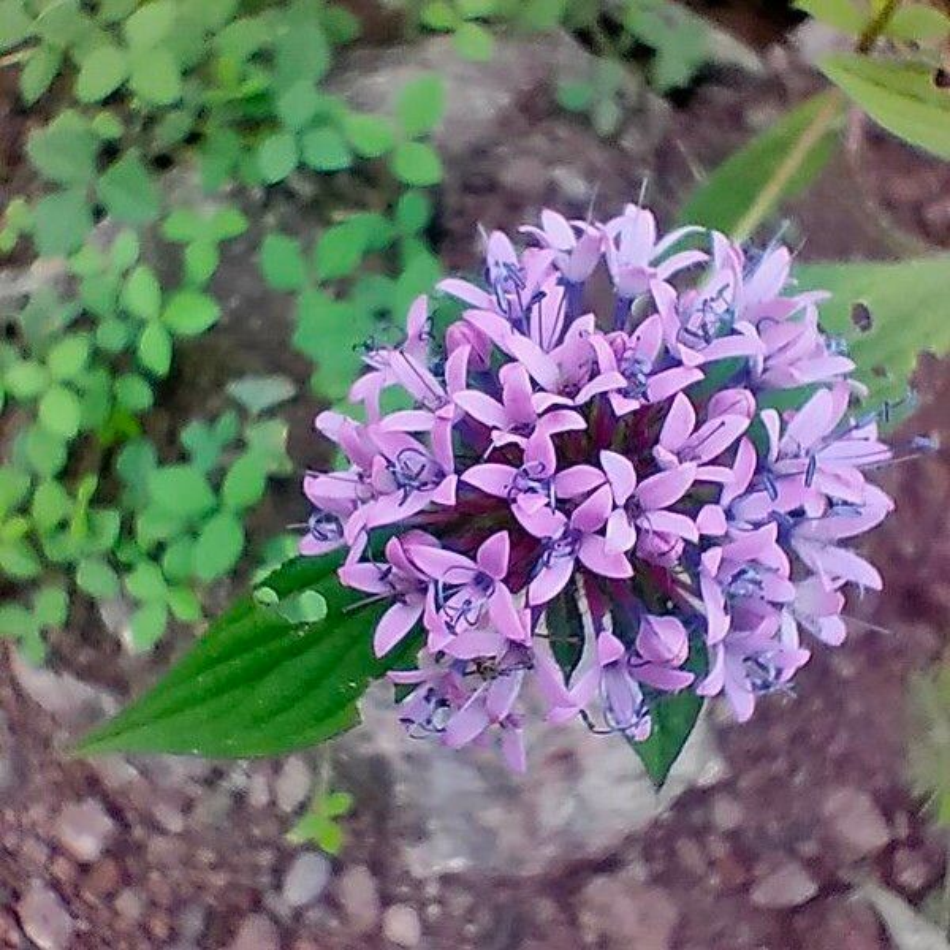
In camera coordinates, the gray stone at (509,805) has a depth of 379 millimeters.
